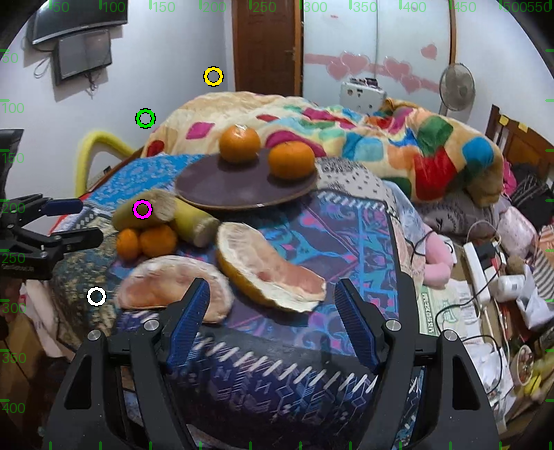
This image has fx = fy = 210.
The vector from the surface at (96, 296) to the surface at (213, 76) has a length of 104.5 inches.
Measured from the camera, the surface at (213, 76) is 77.8 inches away.
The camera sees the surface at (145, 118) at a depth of 50.8 inches.
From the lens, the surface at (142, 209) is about 6.3 inches away.
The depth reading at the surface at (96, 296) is 5.9 inches.
